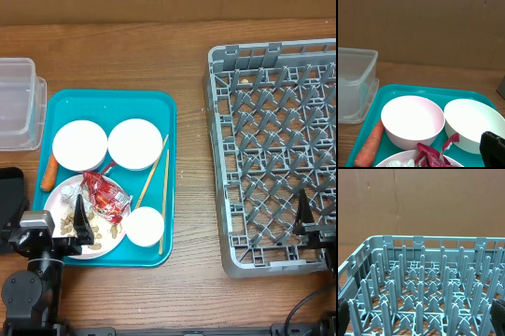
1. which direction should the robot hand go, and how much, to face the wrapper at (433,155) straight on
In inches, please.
right 1.4, down 4.8
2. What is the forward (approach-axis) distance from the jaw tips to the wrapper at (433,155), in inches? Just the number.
3.3
